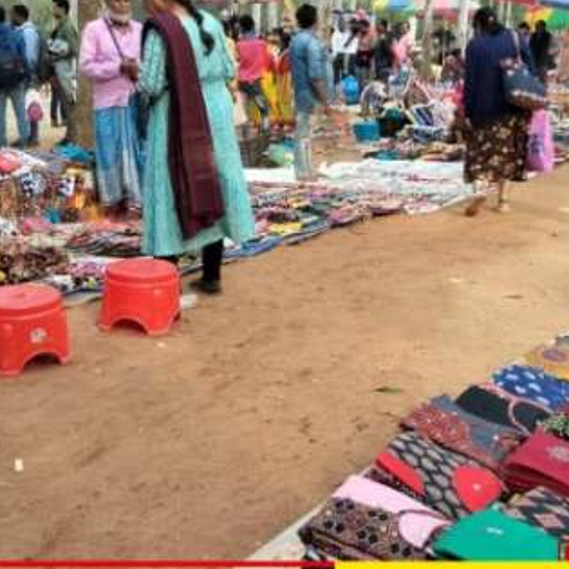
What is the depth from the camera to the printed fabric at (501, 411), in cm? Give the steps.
Edges: (459, 393), (540, 423)
Actual span parallel to the image plane ≈ 31.5 cm
Span in pixels = √((540 - 459)² + (423 - 393)²) = 86 px
Focal length ≈ 1000 px
Depth = focal length · actual span / span in pixels = 1000 · 31.5 / 86 = 366.3 cm
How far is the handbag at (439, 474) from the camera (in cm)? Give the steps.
Edges: (386, 446), (490, 505)
Actual span parallel to the image plane ≈ 37.2 cm
Span in pixels = √((490 - 386)² + (505 - 446)²) = 120 px
Depth = focal length · actual span / span in pixels = 1000 · 37.2 / 120 = 310.0 cm
